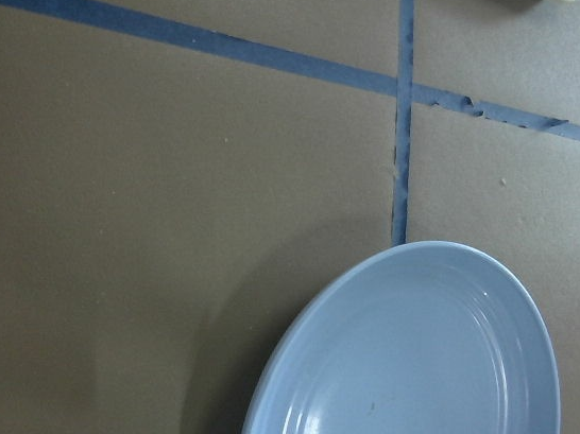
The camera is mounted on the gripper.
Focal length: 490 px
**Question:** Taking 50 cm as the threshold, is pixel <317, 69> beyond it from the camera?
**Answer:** No.

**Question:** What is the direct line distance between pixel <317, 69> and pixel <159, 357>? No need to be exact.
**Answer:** roughly 15 cm

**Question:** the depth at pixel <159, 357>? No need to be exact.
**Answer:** Its depth is about 20 cm.

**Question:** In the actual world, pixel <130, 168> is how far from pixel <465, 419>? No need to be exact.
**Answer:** approx 22 cm

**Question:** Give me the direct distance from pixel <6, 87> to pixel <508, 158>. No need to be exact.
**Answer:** About 26 cm.

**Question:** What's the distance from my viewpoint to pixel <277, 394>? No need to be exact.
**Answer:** Estimated at 20 cm.

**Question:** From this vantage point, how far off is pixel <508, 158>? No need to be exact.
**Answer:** 30 cm, roughly.

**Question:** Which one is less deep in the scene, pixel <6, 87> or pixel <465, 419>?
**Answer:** Pixel <6, 87> is closer to the camera.

